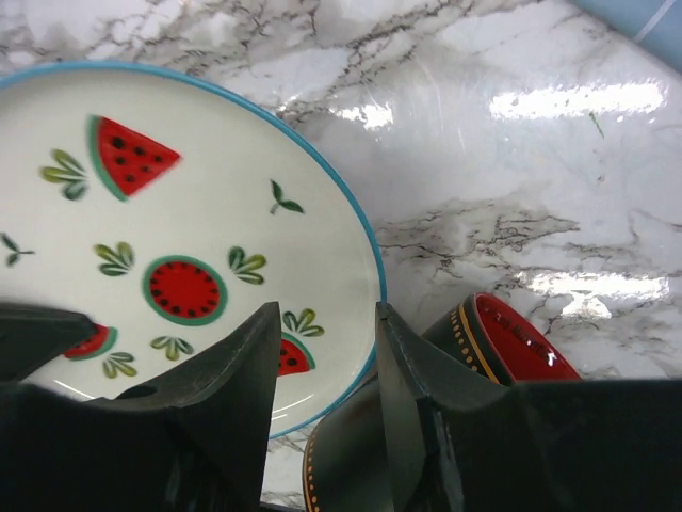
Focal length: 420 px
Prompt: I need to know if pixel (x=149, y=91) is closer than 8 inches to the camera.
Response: Yes

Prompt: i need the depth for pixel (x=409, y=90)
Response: 8 inches.

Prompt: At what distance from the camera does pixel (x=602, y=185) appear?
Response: Roughly 8 inches from the viewpoint.

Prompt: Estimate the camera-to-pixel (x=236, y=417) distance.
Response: 3 inches or so.

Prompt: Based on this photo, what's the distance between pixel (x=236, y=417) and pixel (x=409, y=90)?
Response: approx 7 inches

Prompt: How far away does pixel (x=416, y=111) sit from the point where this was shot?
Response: Depth: 8 inches.

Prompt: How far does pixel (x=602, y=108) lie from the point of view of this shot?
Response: Pixel (x=602, y=108) sits about 8 inches away.

